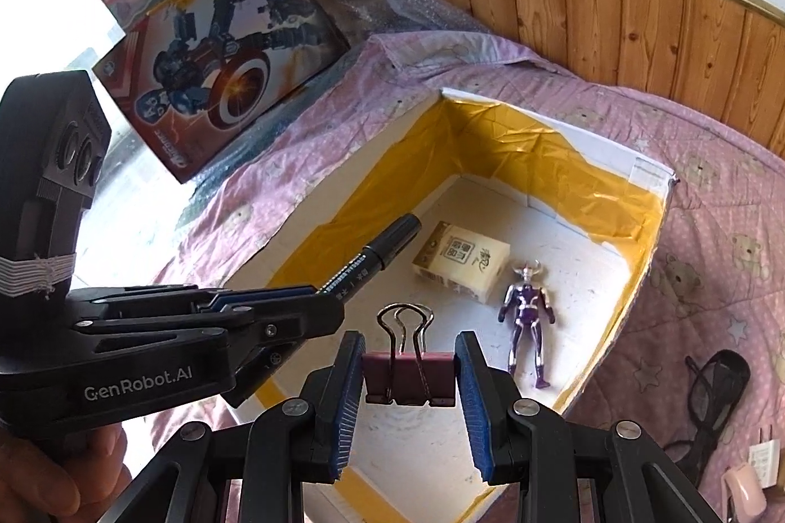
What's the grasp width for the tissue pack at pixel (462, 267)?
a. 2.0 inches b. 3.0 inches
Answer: b.
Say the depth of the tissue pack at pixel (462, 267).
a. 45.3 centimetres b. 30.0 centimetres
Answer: b.
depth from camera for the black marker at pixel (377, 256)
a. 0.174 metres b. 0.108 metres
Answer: a.
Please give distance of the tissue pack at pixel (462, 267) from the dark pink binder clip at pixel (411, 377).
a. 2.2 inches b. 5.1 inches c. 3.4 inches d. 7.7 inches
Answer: d.
